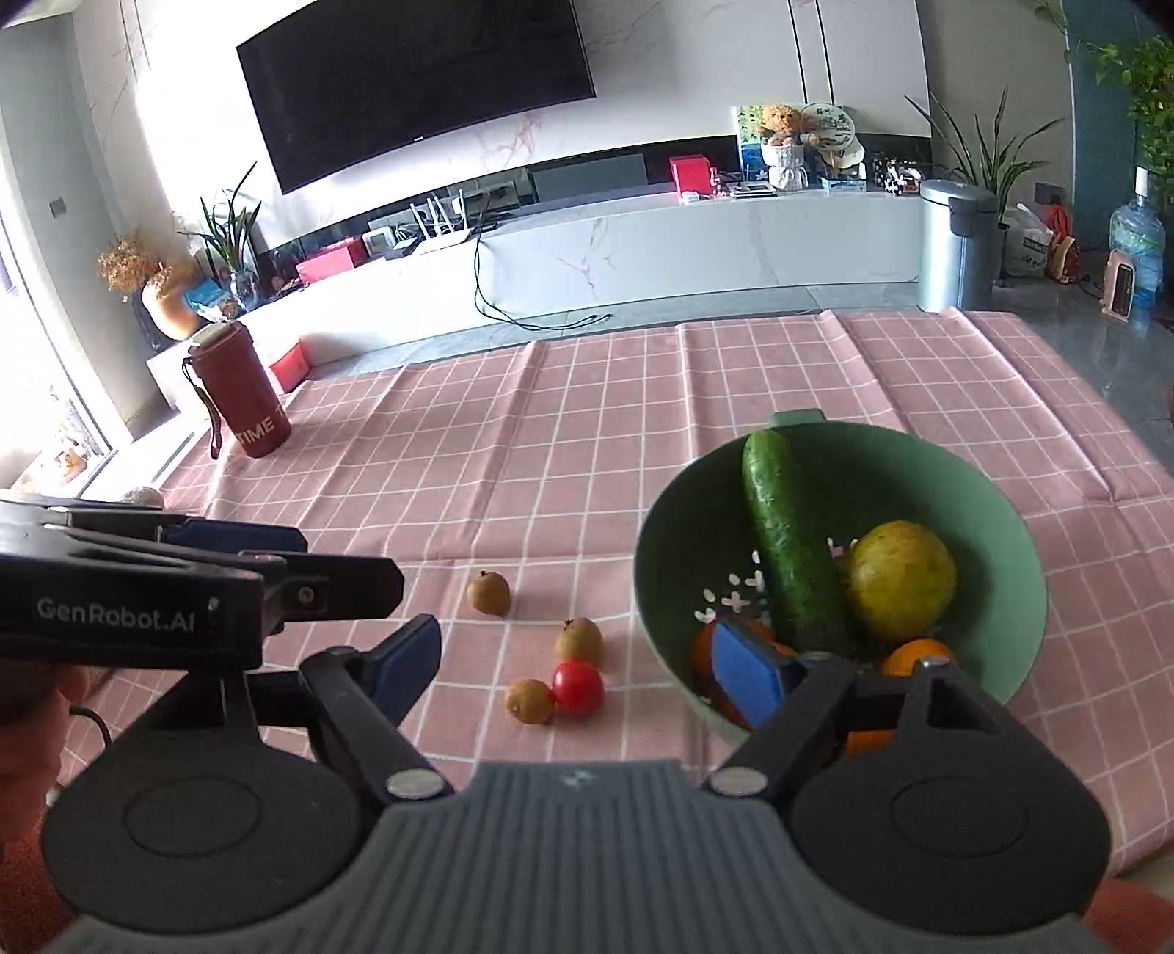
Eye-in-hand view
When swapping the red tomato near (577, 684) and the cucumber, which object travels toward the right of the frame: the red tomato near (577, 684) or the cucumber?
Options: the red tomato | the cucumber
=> the red tomato
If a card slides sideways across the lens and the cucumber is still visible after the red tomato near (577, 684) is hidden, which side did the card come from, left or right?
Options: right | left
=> left
